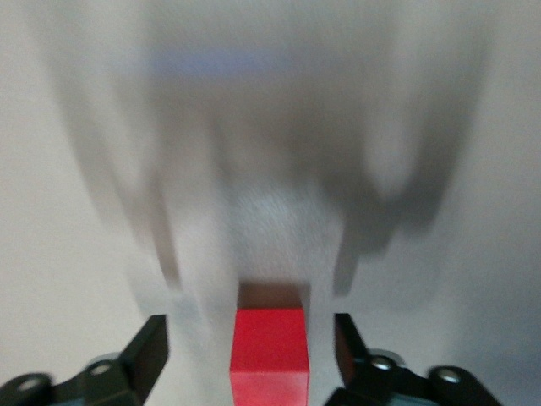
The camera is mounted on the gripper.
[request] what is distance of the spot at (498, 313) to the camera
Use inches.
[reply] 7 inches
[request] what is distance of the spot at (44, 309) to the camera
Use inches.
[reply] 7 inches
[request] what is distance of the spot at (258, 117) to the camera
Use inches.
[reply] 5 inches
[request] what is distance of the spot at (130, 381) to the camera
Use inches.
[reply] 4 inches
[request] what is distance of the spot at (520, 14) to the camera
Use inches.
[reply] 4 inches
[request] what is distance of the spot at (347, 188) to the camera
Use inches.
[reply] 5 inches
